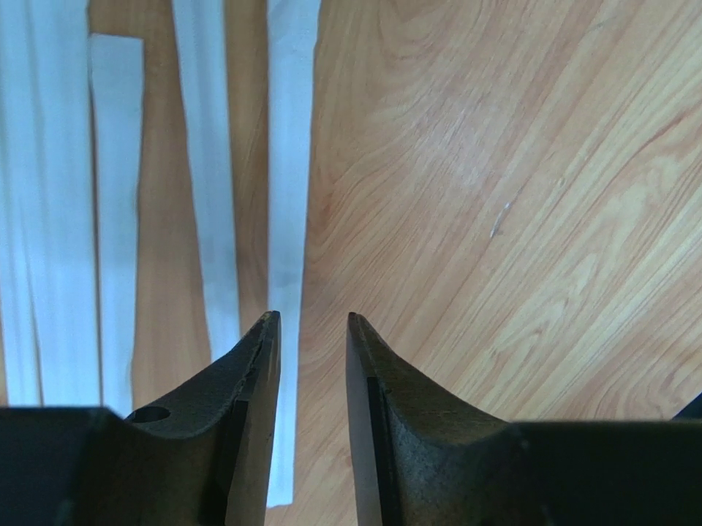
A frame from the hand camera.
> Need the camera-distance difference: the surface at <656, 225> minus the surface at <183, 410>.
8.6 cm
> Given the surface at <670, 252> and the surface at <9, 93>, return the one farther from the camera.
The surface at <670, 252>
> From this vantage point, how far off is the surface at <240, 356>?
10.5 cm
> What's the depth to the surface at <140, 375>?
18.7 cm
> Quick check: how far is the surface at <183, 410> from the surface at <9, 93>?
11.2 cm
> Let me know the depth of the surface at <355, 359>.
12.0 cm
